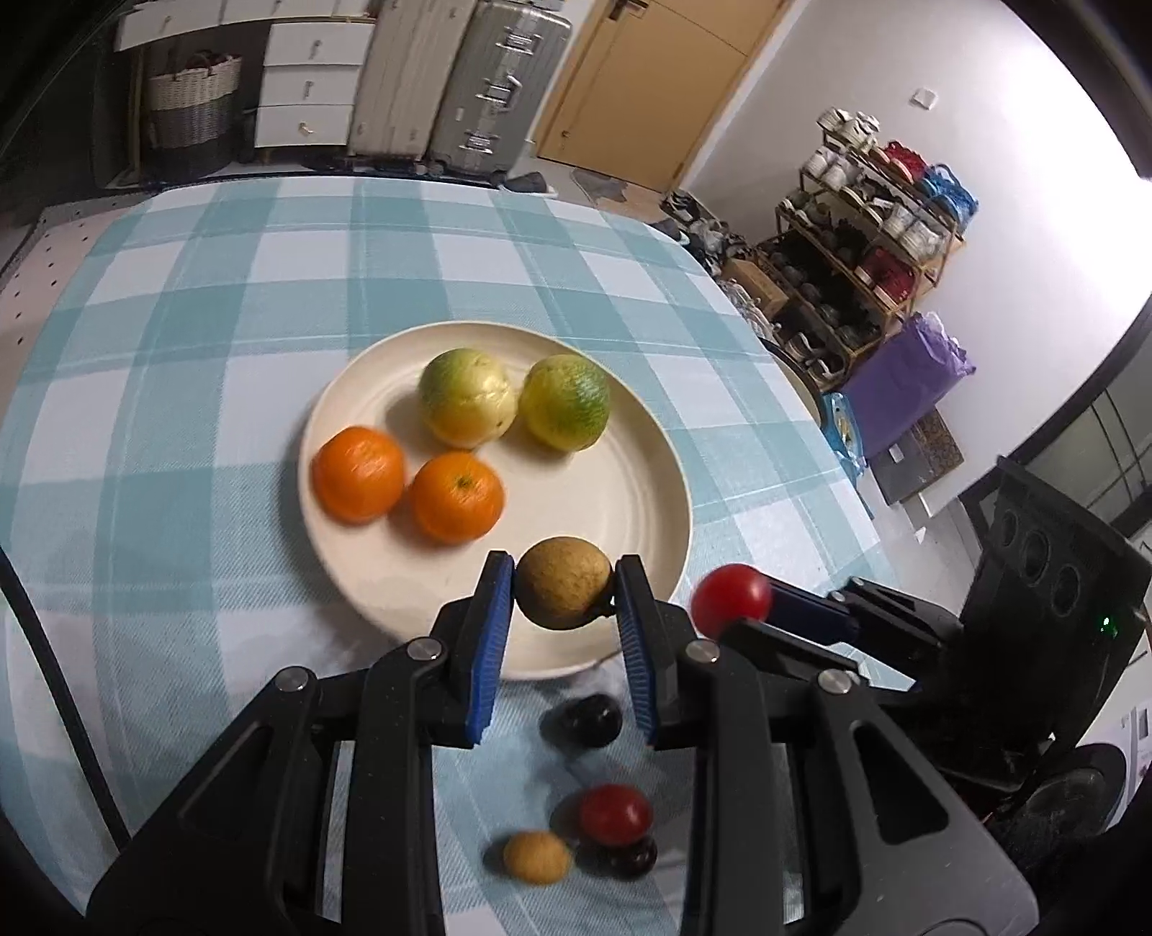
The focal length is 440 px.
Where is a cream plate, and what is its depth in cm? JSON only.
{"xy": [633, 504], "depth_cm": 25.0}
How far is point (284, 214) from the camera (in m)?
0.289
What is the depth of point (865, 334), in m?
1.316
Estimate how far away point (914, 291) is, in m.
1.112
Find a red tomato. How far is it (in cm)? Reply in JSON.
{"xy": [615, 813], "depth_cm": 12.7}
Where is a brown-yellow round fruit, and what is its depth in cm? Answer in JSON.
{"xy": [564, 582], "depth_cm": 11.3}
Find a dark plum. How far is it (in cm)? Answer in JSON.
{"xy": [585, 723], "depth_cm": 15.6}
